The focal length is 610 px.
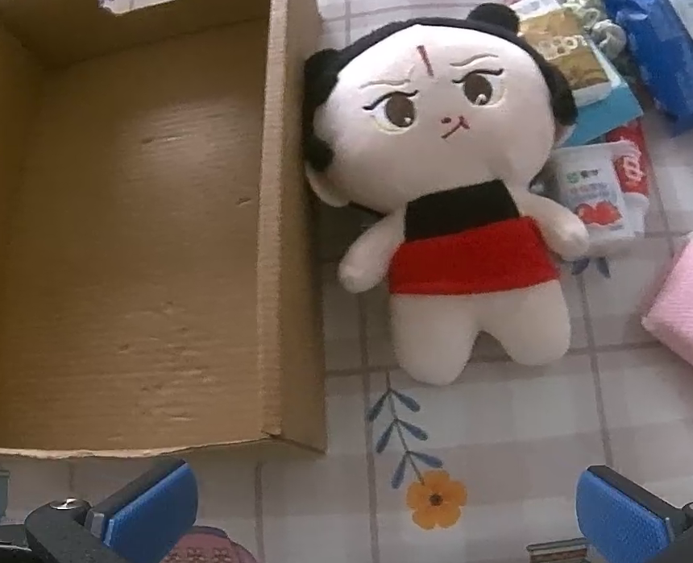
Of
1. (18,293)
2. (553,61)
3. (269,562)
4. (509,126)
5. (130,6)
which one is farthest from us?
(130,6)

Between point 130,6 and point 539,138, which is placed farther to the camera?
point 130,6

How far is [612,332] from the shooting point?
1.174ft

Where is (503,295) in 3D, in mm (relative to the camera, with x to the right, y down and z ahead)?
(84, 7, 319)

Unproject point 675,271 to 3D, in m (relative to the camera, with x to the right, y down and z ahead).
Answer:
(0.211, -0.009, 0.349)

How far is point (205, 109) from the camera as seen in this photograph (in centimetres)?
45.2

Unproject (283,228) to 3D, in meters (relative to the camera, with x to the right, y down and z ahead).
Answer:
(-0.031, -0.026, 0.294)

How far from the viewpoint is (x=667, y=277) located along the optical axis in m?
0.352

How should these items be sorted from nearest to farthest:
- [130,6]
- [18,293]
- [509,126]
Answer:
1. [509,126]
2. [18,293]
3. [130,6]

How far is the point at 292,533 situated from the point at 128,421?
132mm

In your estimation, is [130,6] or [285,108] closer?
[285,108]

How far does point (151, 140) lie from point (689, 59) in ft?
1.340

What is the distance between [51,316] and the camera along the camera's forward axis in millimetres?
409

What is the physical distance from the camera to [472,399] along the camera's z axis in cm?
35.4

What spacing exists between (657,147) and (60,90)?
501 millimetres

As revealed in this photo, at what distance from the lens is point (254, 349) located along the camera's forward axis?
0.382m

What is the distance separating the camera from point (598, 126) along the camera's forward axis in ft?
1.259

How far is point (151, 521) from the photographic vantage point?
0.103m

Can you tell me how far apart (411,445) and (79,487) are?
22.5 cm

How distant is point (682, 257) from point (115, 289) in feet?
1.277

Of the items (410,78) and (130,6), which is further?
(130,6)

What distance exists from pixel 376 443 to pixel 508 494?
0.086m

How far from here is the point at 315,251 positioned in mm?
373
